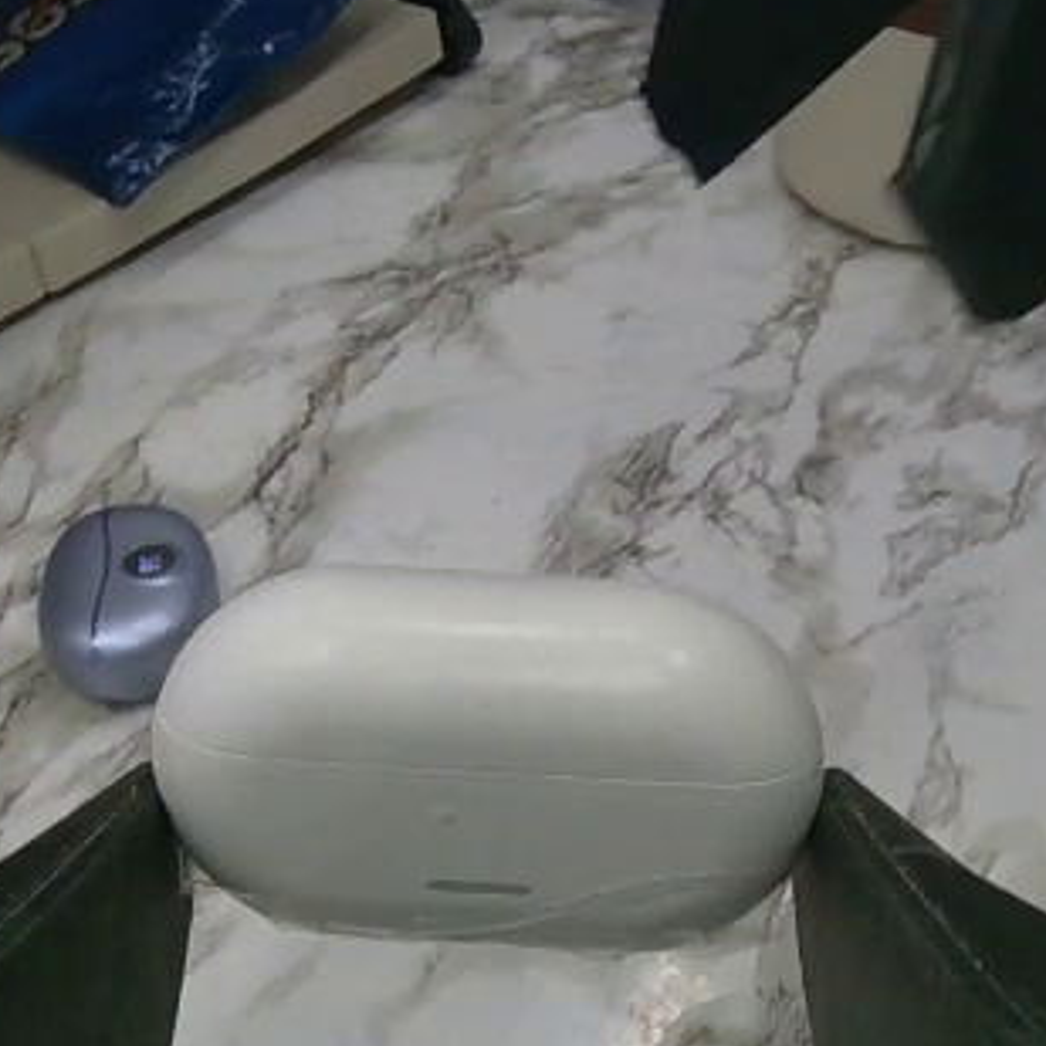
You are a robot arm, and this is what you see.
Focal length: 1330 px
The width of the white charging case is 0.035 meters.
From one end to the other, the white charging case is roughly 0.064 meters.
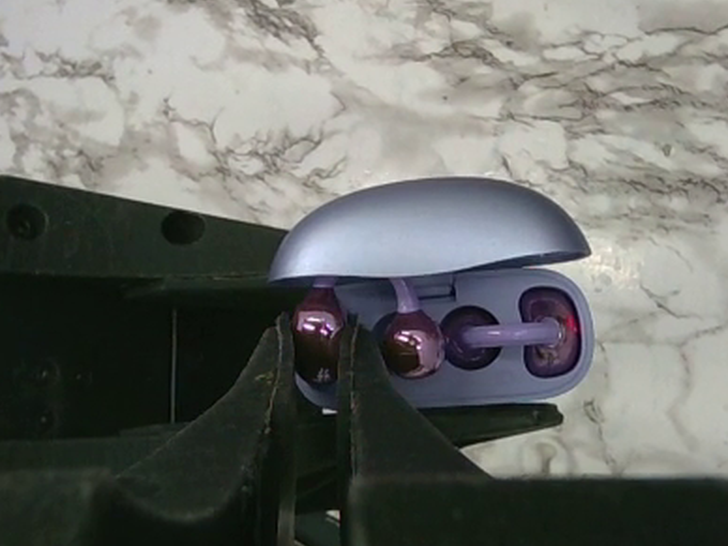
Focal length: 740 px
From one end to the other, the lid at x=426, y=227 is roughly 0.053 meters.
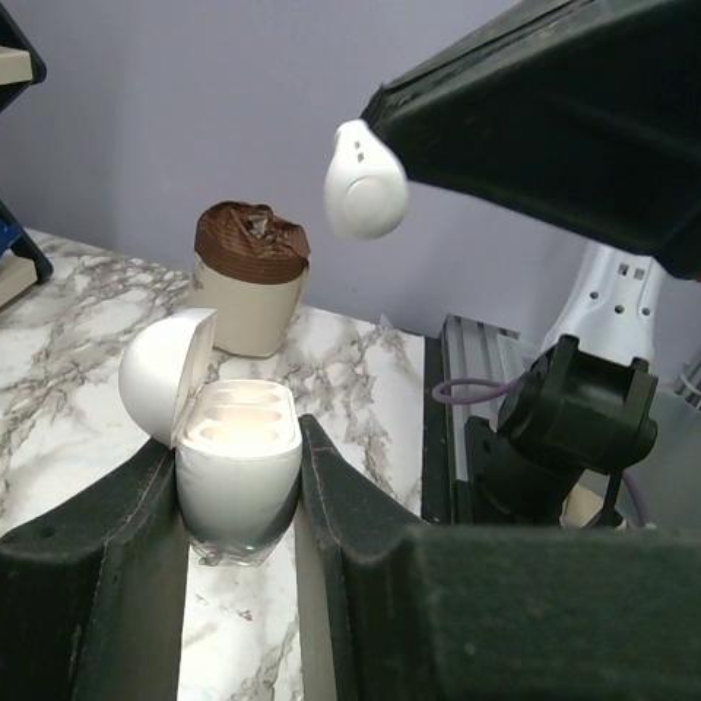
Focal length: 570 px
From one end to the other, the earbud is roughly 0.022 meters.
